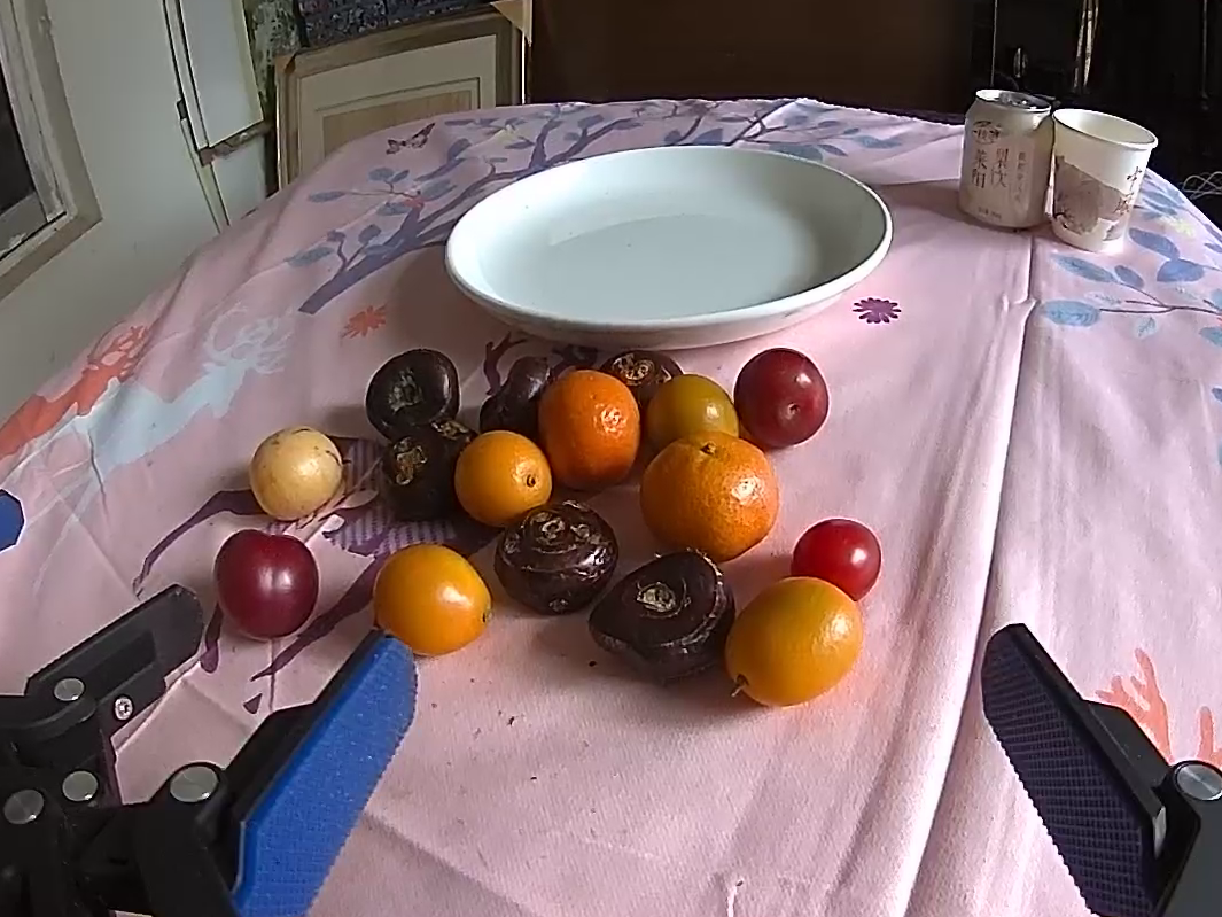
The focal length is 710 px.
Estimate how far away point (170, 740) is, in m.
0.182
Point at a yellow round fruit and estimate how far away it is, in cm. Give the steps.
Location: (796, 639)
Opposite edges: (744, 692), (843, 593)
Size in the image = √((843 − 744)² + (692 − 593)²) = 140 px
Actual size ≈ 4.0 cm
Distance from the camera = focal length × actual size ÷ size in the image = 710 × 4.0 ÷ 140 = 20.3 cm
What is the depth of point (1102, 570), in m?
0.226
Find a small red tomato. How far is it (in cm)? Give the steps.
Location: (841, 552)
Opposite edges: (800, 538), (879, 570)
Size in the image = √((879 − 800)² + (570 − 538)²) = 85 px
Actual size ≈ 2.7 cm
Distance from the camera = focal length × actual size ÷ size in the image = 710 × 2.7 ÷ 85 = 22.6 cm
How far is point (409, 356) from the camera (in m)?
0.301
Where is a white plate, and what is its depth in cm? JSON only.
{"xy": [662, 246], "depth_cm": 42.6}
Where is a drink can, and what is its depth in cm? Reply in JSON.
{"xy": [1006, 169], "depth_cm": 41.9}
